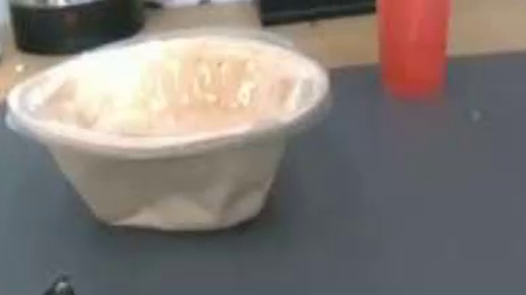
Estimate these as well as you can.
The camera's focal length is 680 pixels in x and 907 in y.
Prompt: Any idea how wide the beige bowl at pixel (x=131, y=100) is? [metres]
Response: 0.155

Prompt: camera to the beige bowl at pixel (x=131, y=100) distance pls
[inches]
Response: 19.5

